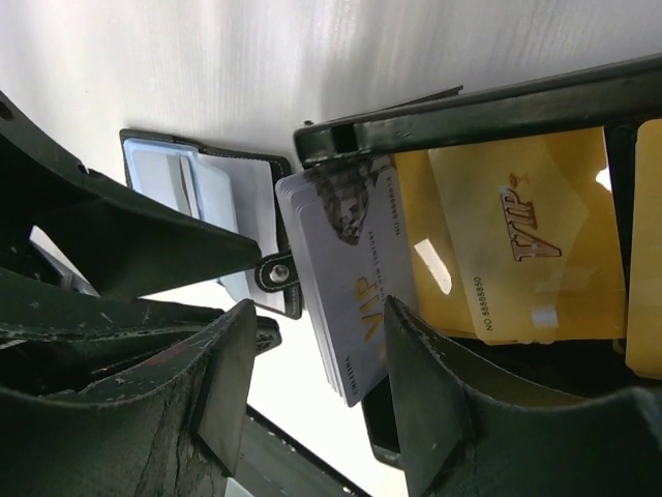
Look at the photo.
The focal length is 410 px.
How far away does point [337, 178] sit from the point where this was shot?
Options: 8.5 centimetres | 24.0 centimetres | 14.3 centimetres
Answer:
14.3 centimetres
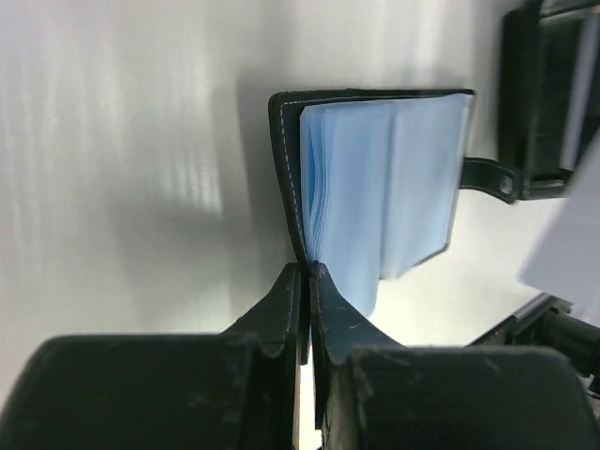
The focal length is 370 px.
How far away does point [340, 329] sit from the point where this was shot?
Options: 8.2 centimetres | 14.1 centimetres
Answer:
8.2 centimetres
